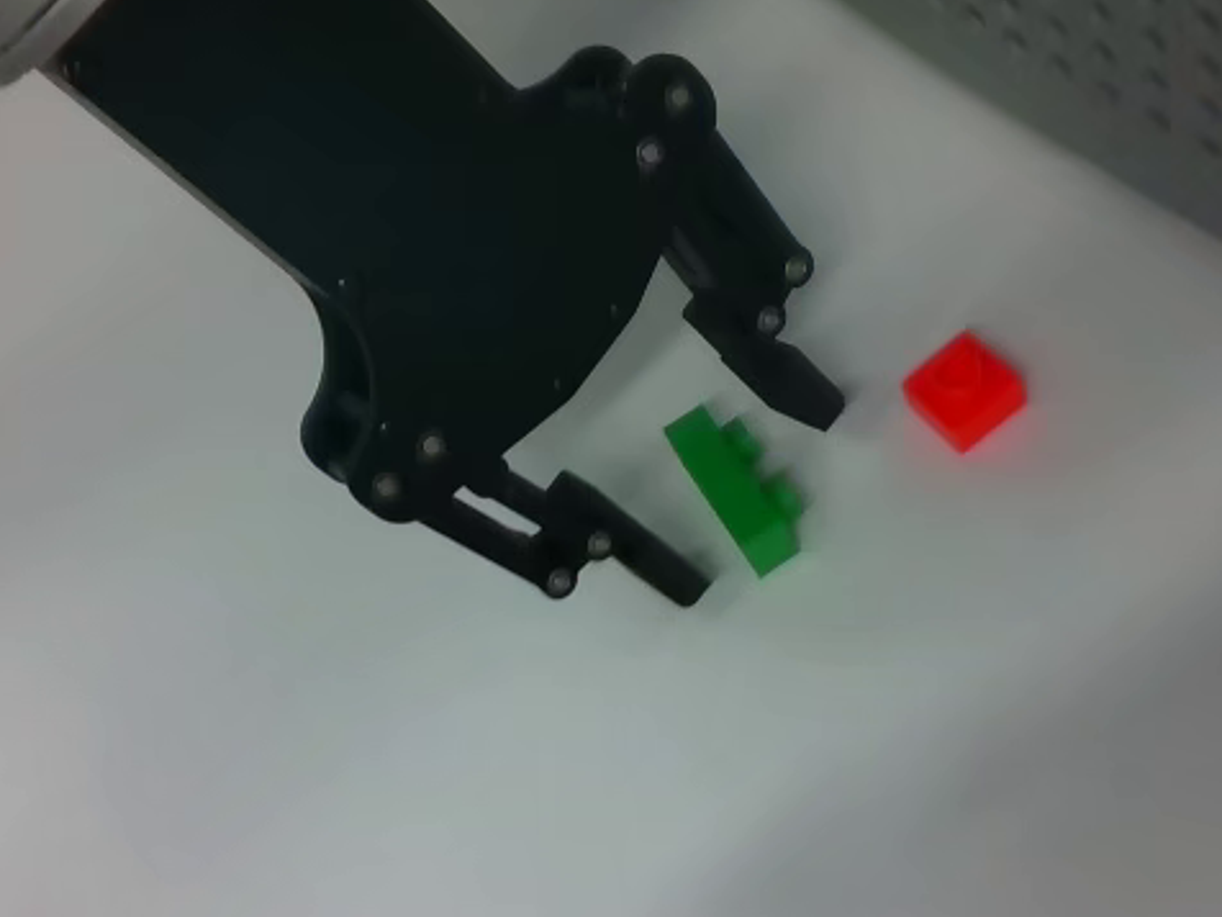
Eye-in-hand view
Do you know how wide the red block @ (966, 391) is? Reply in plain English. I'd say 1.8 cm.
